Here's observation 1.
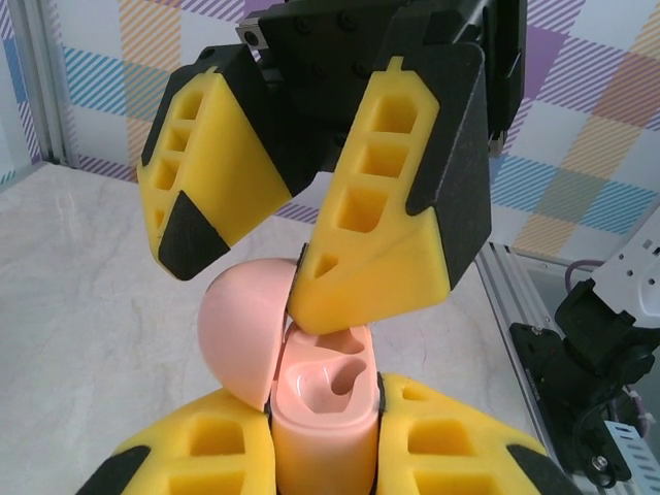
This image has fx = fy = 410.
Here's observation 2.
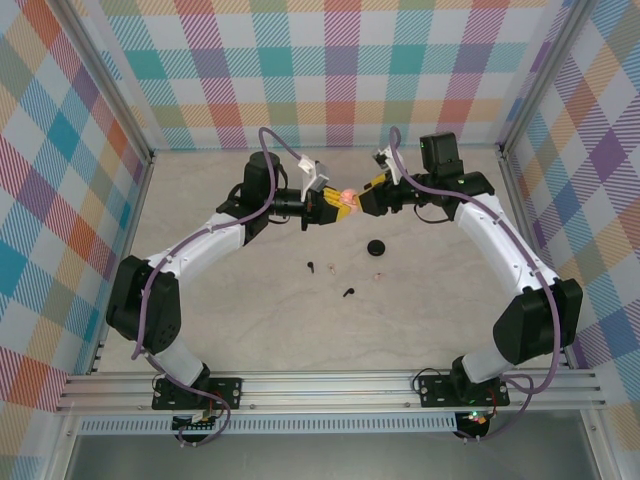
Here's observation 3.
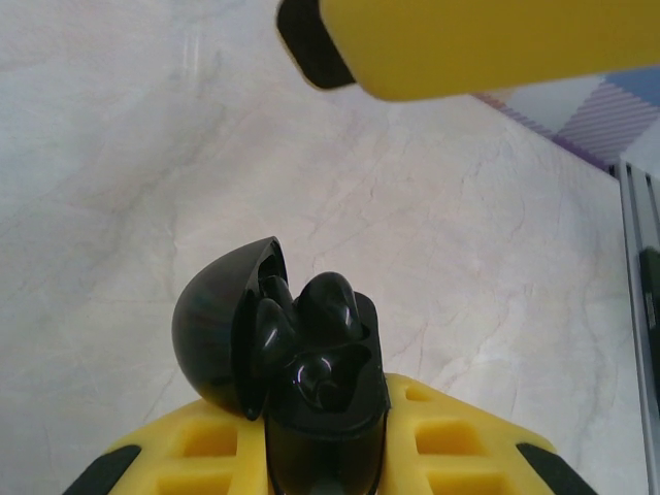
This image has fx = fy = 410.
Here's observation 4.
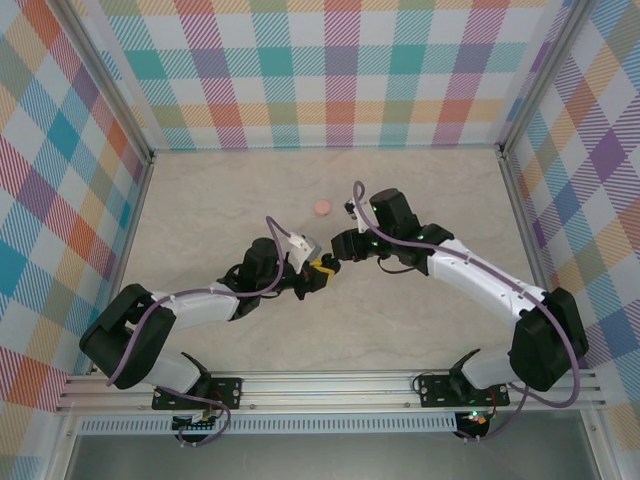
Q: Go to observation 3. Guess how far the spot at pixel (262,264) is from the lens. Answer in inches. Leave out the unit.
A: 3.4
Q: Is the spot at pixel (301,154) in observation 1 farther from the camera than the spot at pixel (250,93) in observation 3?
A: No.
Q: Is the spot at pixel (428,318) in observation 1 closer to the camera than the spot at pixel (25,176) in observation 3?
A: No.
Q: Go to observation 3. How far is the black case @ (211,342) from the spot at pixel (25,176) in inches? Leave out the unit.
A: 9.9
